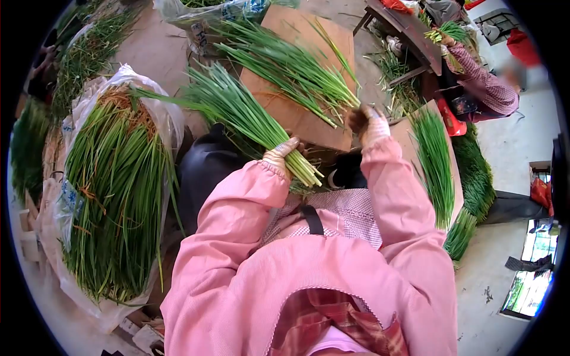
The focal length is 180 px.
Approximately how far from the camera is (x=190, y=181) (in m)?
0.314

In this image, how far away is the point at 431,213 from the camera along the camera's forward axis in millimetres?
268

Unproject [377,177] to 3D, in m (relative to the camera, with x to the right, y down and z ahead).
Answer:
(0.182, -0.007, 0.335)

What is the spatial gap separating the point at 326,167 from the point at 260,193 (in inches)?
24.25

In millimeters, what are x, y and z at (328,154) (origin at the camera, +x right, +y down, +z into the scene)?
(202, -129, 871)

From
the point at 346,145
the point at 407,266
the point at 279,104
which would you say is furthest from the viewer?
the point at 346,145

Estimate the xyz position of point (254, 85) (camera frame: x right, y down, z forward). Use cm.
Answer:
(-8.8, -25.3, 43.5)

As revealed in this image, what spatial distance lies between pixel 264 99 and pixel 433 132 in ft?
2.071

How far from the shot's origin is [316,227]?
1.225 feet

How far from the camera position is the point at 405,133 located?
0.505 m

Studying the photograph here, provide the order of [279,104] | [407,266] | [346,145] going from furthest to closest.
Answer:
1. [346,145]
2. [279,104]
3. [407,266]

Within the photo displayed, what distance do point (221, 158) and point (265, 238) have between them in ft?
0.635

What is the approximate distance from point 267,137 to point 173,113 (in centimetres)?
22.9

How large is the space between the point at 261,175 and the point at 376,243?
0.357 metres

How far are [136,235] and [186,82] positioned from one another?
0.773m

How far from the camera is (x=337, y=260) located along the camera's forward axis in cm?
23.9

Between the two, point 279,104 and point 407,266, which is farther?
point 279,104

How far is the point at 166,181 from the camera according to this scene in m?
0.332

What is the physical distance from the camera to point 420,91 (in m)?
1.054

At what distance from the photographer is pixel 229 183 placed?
0.325 m

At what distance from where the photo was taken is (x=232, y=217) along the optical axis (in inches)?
11.82

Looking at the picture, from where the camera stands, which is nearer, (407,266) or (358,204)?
(407,266)
